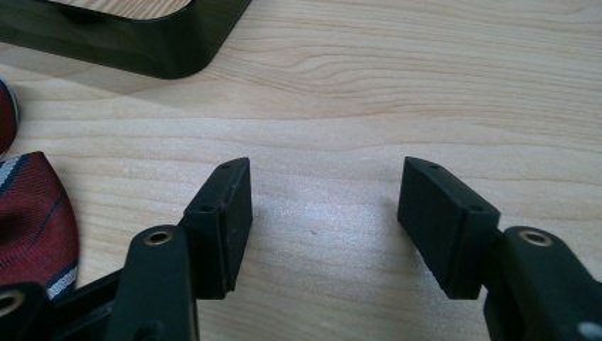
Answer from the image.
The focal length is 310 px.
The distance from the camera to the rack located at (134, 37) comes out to 123 millimetres.
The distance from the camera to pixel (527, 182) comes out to 115 millimetres.
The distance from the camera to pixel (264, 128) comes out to 128 millimetres.
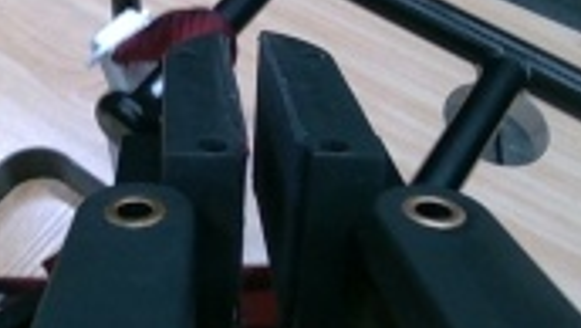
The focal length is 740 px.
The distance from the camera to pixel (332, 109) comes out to 87 millimetres.
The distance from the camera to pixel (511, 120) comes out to 375 millimetres.
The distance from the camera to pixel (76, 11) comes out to 369 millimetres.
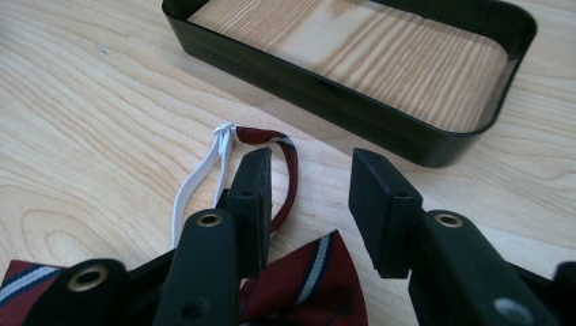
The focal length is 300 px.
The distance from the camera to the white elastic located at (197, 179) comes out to 155 millimetres.
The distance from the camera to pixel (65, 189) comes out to 159 millimetres.
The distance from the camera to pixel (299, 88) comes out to 158 millimetres.
